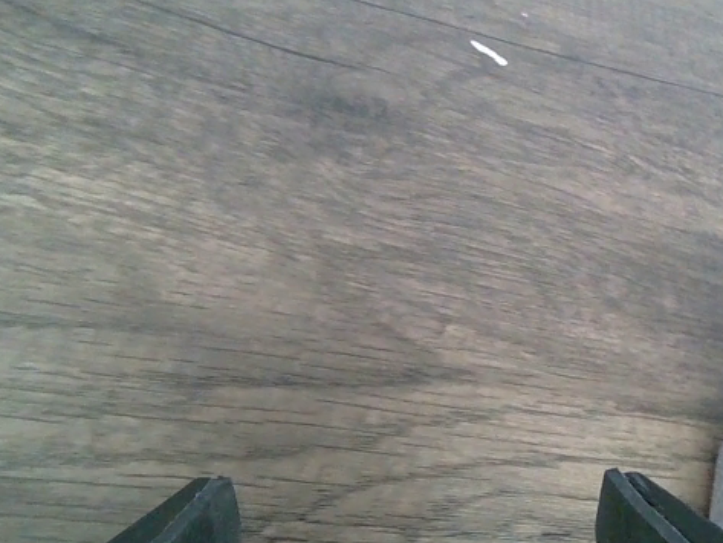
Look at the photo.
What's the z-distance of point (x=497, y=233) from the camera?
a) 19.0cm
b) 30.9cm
a

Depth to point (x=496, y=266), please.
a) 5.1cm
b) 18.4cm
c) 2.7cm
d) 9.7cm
b

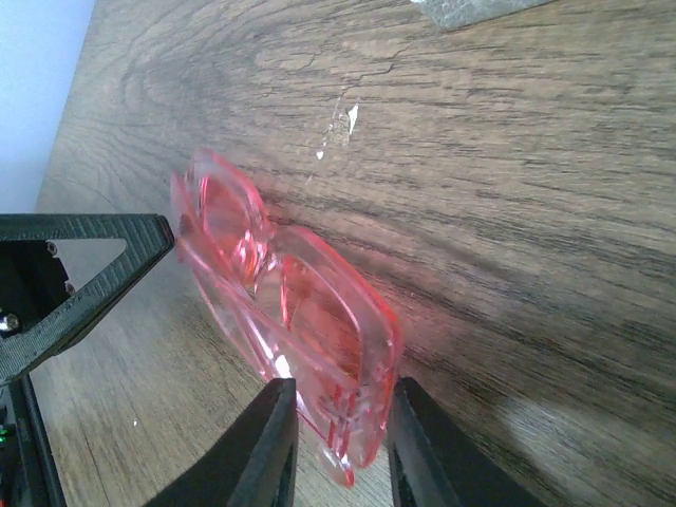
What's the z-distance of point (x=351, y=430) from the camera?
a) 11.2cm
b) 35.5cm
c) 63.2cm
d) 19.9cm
a

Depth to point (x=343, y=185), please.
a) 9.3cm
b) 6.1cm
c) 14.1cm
c

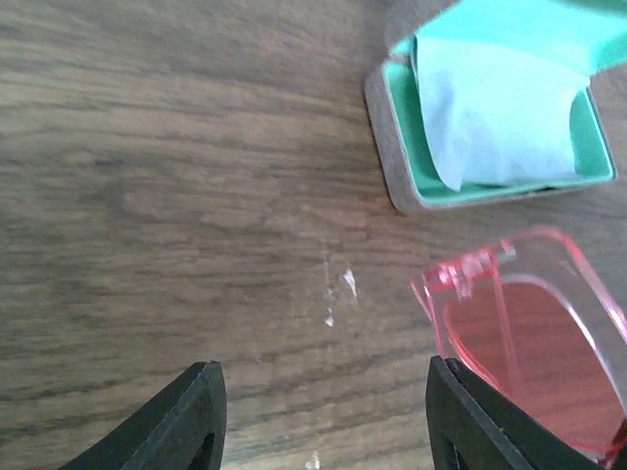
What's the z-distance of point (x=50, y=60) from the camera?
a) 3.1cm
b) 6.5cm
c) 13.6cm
c

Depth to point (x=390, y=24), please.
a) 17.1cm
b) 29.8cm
a

